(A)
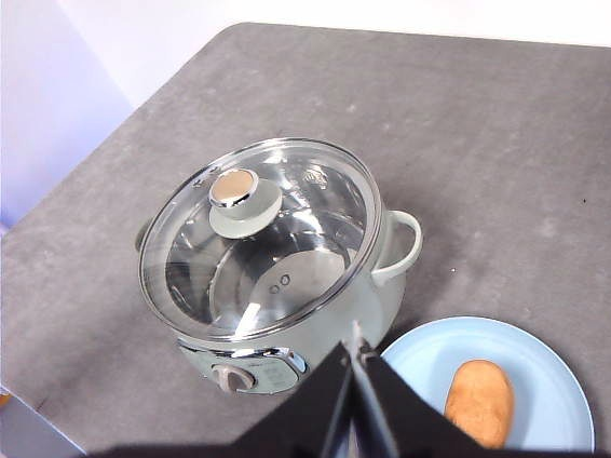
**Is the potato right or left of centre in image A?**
Right

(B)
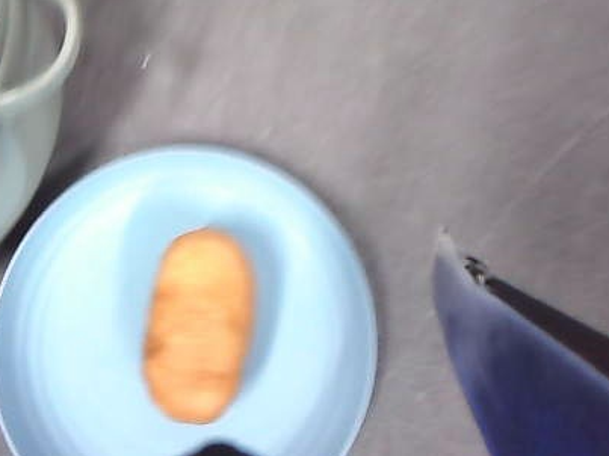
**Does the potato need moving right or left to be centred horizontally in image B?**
Right

